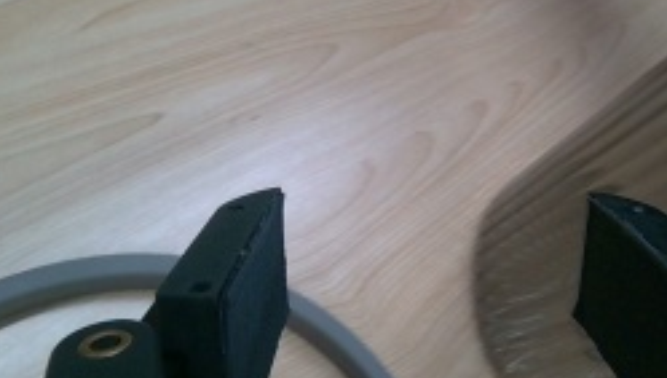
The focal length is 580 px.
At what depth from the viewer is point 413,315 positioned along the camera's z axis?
0.249 m

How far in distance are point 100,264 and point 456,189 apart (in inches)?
6.60

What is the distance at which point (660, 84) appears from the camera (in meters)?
0.195

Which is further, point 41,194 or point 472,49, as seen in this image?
point 472,49

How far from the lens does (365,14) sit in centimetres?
31.3

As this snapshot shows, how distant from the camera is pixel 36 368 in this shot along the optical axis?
0.619 feet

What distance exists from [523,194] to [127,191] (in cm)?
16.5

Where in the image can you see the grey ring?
(365, 371)

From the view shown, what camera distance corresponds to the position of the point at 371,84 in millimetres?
294

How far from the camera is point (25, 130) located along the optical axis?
0.718ft

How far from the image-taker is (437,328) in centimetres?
25.0

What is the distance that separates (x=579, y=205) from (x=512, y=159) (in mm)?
103

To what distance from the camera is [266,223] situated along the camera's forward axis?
0.093 meters

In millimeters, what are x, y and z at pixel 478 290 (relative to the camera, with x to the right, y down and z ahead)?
(67, 47, 262)

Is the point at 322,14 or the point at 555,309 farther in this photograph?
the point at 322,14

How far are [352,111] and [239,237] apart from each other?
7.95 inches

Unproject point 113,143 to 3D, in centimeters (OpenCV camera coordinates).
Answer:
(-8.3, -1.7, 23.0)

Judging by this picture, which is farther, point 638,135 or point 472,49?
point 472,49
